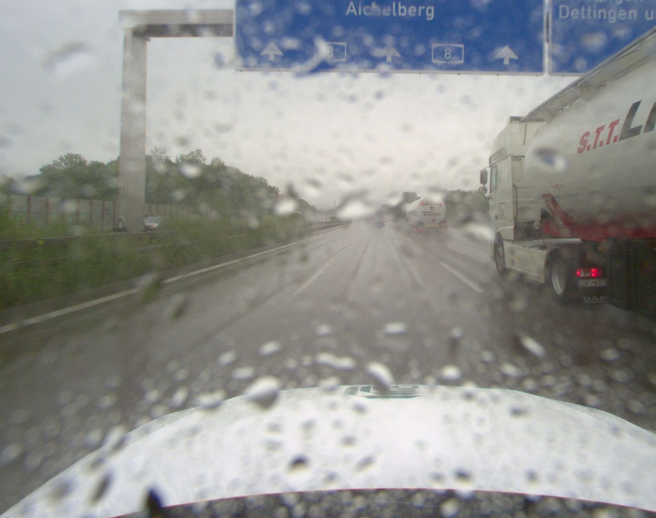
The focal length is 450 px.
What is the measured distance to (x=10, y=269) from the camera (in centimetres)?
845

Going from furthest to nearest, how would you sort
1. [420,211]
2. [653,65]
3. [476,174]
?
1. [420,211]
2. [476,174]
3. [653,65]

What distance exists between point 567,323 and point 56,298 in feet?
30.7

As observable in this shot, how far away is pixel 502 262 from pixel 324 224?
26410 millimetres

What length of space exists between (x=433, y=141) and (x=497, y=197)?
13.6 ft

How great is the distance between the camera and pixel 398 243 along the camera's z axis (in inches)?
1402

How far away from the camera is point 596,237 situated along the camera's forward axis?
6959mm

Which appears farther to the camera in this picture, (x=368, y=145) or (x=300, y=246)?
(x=300, y=246)

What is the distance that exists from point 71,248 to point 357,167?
27.0 ft

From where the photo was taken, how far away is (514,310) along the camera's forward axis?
7.15 metres

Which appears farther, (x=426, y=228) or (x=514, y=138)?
(x=426, y=228)

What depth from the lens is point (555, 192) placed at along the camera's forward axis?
25.1 ft

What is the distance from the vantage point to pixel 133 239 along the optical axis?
13549 mm

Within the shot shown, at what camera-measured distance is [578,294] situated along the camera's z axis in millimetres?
6277

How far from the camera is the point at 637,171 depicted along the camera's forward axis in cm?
501

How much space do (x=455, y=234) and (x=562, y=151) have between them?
1120 inches

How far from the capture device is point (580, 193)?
6.77 metres

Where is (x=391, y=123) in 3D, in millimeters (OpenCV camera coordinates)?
(2128, -4434, 14412)

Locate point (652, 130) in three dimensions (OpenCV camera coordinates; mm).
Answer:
(3566, -1385, 4511)

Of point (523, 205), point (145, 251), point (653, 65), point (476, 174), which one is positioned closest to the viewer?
point (653, 65)

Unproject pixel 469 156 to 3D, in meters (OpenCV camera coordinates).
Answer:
(4.72, -3.36, 14.30)

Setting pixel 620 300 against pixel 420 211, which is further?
pixel 420 211

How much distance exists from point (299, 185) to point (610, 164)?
31618mm
